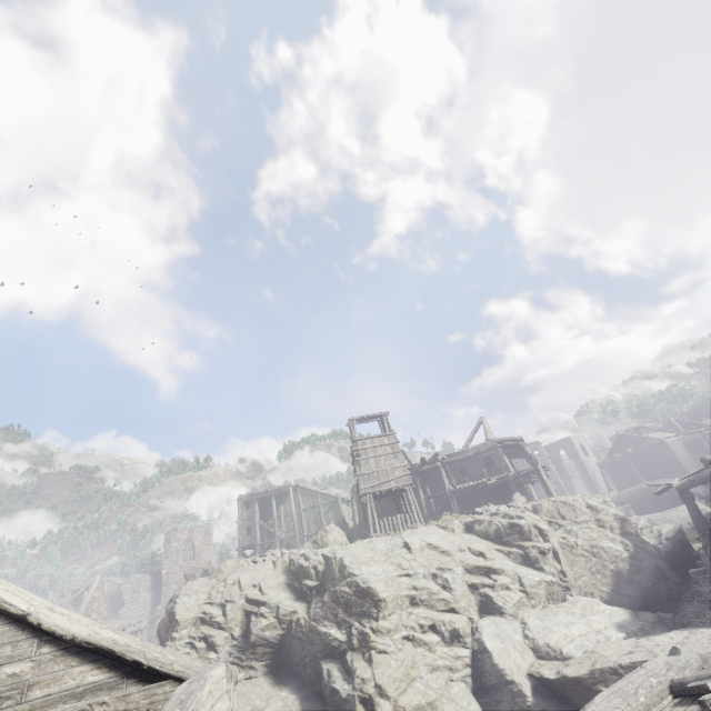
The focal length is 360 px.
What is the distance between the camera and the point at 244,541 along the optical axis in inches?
1597

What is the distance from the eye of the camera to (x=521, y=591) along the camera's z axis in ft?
48.8

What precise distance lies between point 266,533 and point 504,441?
97.8ft

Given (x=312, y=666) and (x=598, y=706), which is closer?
(x=598, y=706)

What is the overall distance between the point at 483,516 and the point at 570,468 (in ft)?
201

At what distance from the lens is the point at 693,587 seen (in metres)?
18.3

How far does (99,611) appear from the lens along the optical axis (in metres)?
27.9

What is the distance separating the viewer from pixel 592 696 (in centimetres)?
966

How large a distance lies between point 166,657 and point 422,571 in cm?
1088

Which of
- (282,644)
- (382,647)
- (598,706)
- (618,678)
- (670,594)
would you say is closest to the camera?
(598,706)

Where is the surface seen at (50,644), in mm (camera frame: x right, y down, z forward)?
(-5435, 5158, 6336)

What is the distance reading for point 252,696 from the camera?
13.0 metres

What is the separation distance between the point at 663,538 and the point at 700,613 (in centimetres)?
635

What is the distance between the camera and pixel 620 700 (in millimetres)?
5938

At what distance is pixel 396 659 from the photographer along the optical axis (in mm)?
11852

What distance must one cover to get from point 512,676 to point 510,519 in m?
7.50

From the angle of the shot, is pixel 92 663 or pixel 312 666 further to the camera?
pixel 312 666

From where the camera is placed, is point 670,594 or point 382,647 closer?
point 382,647

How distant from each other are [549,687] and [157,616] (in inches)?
1514

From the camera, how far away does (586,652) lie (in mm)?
10945

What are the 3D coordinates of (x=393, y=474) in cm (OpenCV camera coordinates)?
(267, 831, 2475)

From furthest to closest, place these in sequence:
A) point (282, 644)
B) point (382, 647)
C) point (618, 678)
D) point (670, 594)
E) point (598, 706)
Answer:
point (670, 594)
point (282, 644)
point (382, 647)
point (618, 678)
point (598, 706)

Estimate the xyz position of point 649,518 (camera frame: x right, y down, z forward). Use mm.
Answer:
(27432, 15194, 33188)
